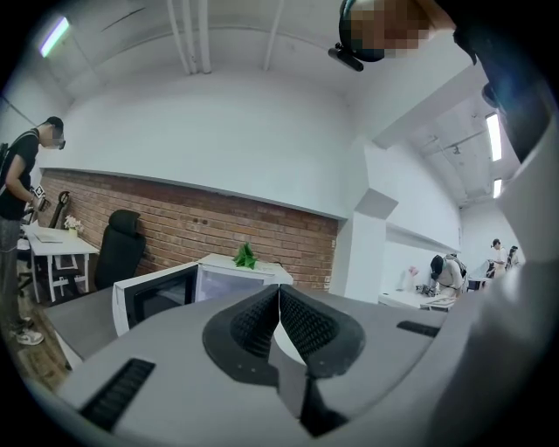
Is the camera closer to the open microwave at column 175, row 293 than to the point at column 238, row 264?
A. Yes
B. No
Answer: A.
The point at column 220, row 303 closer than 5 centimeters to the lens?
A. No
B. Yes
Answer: A.
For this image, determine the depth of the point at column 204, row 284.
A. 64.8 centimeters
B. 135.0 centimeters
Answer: A.
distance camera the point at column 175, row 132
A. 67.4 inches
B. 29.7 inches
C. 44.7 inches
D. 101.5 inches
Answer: B.
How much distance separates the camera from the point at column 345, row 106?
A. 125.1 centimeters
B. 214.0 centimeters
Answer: A.
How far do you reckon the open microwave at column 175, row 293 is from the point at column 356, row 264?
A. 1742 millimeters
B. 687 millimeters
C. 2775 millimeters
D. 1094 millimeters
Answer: D.
